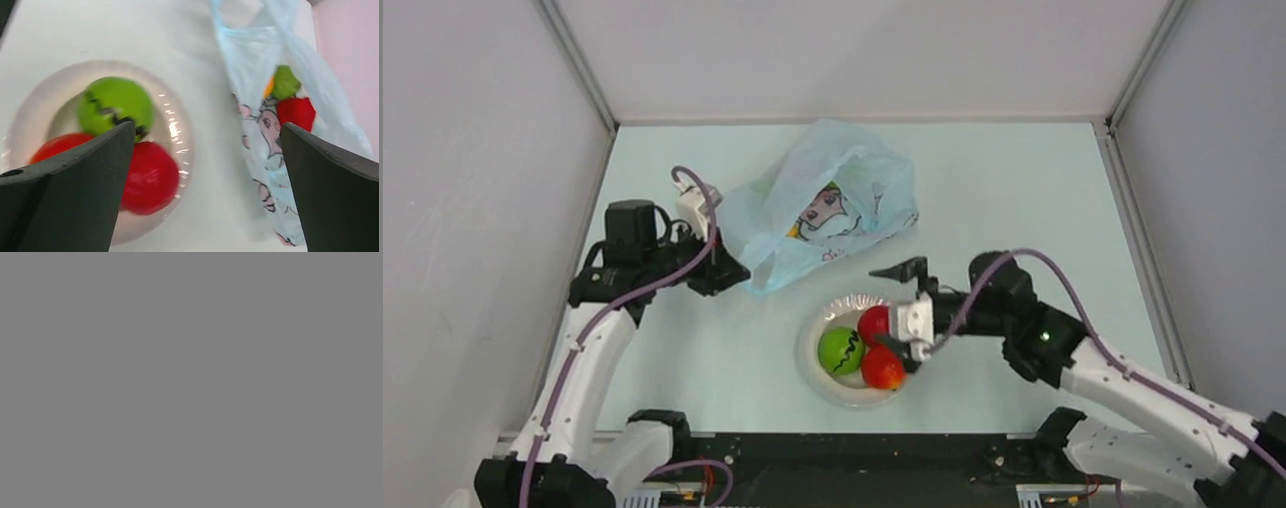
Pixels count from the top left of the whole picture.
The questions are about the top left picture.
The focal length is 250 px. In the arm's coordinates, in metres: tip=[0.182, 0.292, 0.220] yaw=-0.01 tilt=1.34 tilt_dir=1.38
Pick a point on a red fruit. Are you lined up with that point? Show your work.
Red fruit: pixel (296, 112)
Going straight down, the gripper lands at: (99, 162)
Error right in the picture: about 0.365 m
Error up in the picture: about 0.123 m
Picture right, in the arm's axes = (cos(yaw), sin(yaw)) = (cos(-0.01), sin(-0.01)) = (1.000, -0.010)
Picture up, in the arm's axes = (-sin(yaw), cos(yaw)) = (0.010, 1.000)
Move = error right * picture right + error up * picture up = 0.365 * (1.000, -0.010) + 0.123 * (0.010, 1.000) = (0.366, 0.119) m
New position = tip + move = (0.182, 0.292) + (0.366, 0.119) = (0.548, 0.411) m
Distance to move = sqrt(0.366^2 + 0.119^2) = 0.385 m
Lined up (within 0.02 m)? 0.385 >= 0.02, so no
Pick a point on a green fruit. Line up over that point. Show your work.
Green fruit: pixel (284, 81)
Going straight down, the gripper lands at: (99, 162)
Error right in the picture: about 0.336 m
Error up in the picture: about 0.184 m
Picture right, in the arm's axes = (cos(yaw), sin(yaw)) = (cos(-0.01), sin(-0.01)) = (1.000, -0.010)
Picture up, in the arm's axes = (-sin(yaw), cos(yaw)) = (0.010, 1.000)
Move = error right * picture right + error up * picture up = 0.336 * (1.000, -0.010) + 0.184 * (0.010, 1.000) = (0.338, 0.181) m
New position = tip + move = (0.182, 0.292) + (0.338, 0.181) = (0.520, 0.473) m
Distance to move = sqrt(0.338^2 + 0.181^2) = 0.383 m
Already lined up (within 0.02 m)? 0.383 >= 0.02, so no
